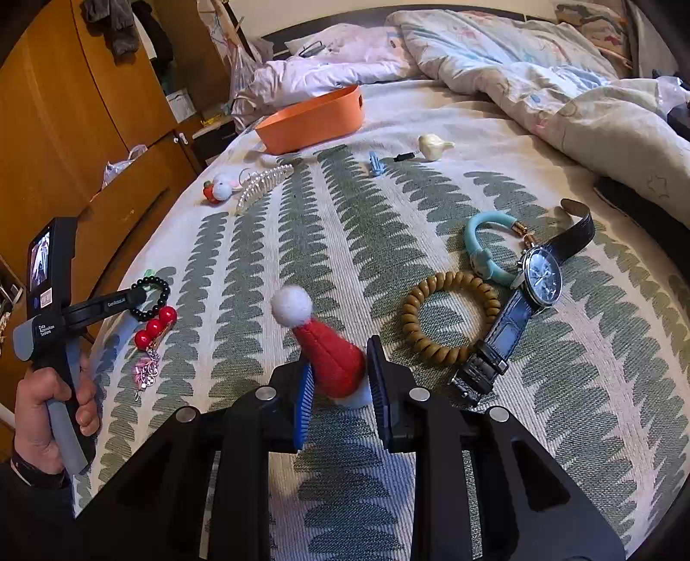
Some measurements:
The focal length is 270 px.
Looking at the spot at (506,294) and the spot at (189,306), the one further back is the spot at (189,306).
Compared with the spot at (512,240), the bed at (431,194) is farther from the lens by 48 millimeters.
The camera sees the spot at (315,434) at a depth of 123 millimeters.
